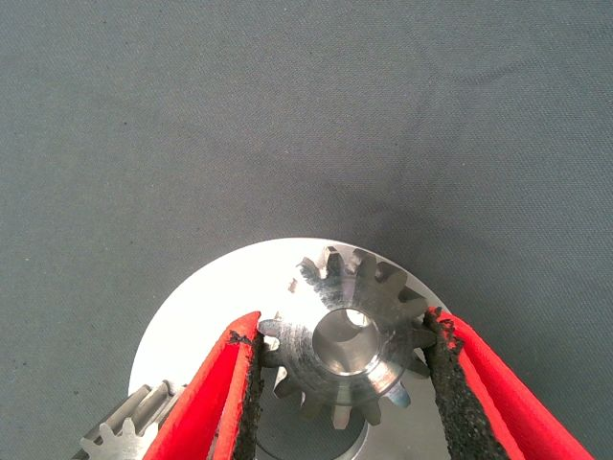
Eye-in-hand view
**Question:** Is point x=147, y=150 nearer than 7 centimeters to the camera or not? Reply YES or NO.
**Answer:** NO

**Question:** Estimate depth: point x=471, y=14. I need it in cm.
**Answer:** ~14.2 centimeters

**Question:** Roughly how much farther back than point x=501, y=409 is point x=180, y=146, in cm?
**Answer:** ~7.7 centimeters

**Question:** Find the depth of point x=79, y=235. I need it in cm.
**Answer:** ~14.6 centimeters

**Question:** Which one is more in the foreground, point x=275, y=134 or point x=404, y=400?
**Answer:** point x=404, y=400

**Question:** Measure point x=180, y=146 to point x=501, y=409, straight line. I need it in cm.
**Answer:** ~13.2 centimeters

